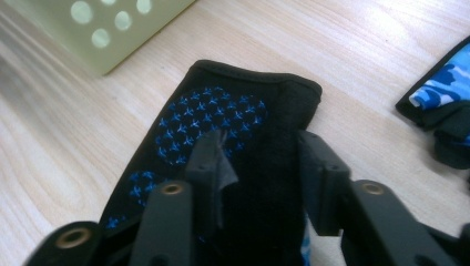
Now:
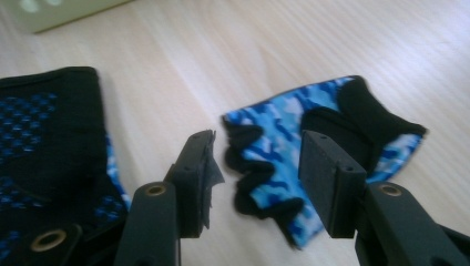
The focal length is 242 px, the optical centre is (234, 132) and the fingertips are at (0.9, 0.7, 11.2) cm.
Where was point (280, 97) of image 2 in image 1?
[460, 55]
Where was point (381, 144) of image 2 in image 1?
out of view
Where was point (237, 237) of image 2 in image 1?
out of view
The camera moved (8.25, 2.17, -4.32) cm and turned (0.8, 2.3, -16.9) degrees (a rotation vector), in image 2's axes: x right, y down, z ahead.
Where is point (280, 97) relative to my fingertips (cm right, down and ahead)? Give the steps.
Match in image 1: (460, 55)
Lens distortion: small
Without the rotation = (460, 55) rotated by (-0.8, -2.3, 16.9) degrees = (453, 126)
Parallax in x = 453 - 280 = 173 px
Pixels from centre = 453 - 234 = 219 px
Depth = (focal length * move right - pixels from centre * move ahead) / parallax = (242 * 8.25 - 219 * (-4.32)) / 173 = (1996.5 - (-946.08)) / 173 = 2942.58 / 173 = 17.0 cm
Right of the camera = (x - centre x) * depth / focal length = (280 - 234) * 17.0 / 242 = 3.2 cm
Down from the camera = (y - centre y) * depth / focal length = (97 - 132) * 17.0 / 242 = -2.5 cm
From the fingertips = (right, down, depth) - fingertips = (3.2, -2.5, 17.0) - (0.9, 0.7, 11.2) = (2.3, -3.2, 5.8) cm
Would closing now pinch that exact spot? no
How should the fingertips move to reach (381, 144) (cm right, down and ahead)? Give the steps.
Match in image 1: out of view, so can't triangulate
Depth by eye ≈ 14.9 cm
Right of the camera ≈ 9.2 cm
Down from the camera ≈ 0.7 cm
From the fingertips = (right, down, depth) - fingertips = (9.2, 0.7, 14.9) - (0.9, 0.7, 11.2) = (8.3, 0.0, 3.7) cm
Would closing now pinch that exact spot? no
